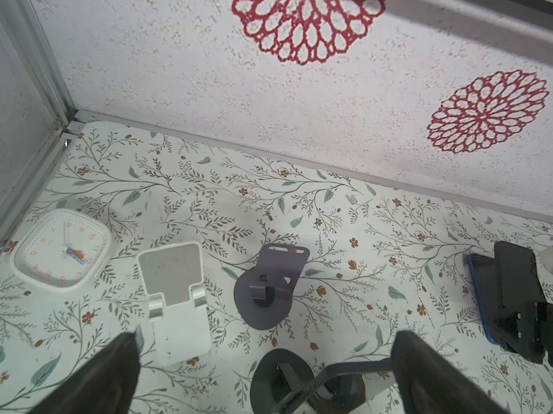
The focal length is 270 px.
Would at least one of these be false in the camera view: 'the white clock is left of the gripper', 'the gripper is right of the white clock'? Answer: no
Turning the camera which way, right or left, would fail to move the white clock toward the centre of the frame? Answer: right
